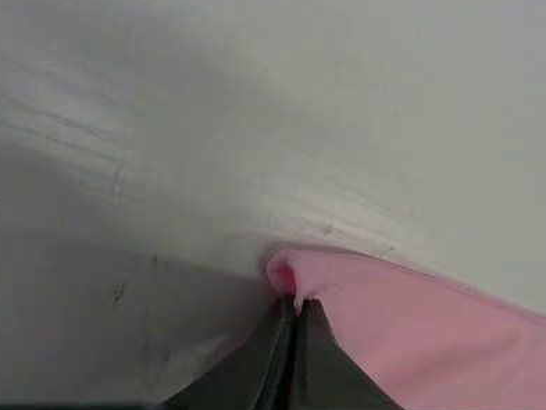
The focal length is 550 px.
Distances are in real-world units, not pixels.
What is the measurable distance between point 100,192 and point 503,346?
162mm

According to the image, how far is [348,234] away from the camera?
0.520 ft

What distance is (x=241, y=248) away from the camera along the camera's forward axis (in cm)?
14.2

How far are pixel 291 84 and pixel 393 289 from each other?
7.3cm

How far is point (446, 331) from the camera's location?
185 millimetres

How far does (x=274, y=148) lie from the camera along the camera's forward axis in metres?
0.142

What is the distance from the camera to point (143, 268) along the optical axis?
13.1cm

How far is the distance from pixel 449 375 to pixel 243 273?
9.6 cm

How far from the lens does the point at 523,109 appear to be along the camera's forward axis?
18.6cm

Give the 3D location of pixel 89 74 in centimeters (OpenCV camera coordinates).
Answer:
(-3.8, -2.7, 11.9)

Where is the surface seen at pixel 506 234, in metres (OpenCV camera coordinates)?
(0.086, 0.011, 0.194)

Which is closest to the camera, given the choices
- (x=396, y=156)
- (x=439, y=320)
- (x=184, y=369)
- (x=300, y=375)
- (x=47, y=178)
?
(x=300, y=375)

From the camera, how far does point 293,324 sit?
121 millimetres

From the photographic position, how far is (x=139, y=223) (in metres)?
0.129

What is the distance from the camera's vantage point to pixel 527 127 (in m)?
0.189

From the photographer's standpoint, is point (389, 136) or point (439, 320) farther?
point (439, 320)

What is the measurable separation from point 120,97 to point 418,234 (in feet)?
0.326

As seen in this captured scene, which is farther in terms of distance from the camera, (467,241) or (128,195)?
(467,241)

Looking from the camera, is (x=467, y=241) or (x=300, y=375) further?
(x=467, y=241)

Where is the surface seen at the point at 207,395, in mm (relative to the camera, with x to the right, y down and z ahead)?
(-10, 28, 81)

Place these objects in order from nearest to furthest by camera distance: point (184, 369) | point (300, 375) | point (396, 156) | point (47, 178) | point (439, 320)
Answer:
point (300, 375), point (47, 178), point (184, 369), point (396, 156), point (439, 320)

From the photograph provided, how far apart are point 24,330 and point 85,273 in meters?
0.017

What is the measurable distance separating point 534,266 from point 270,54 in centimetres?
13.8
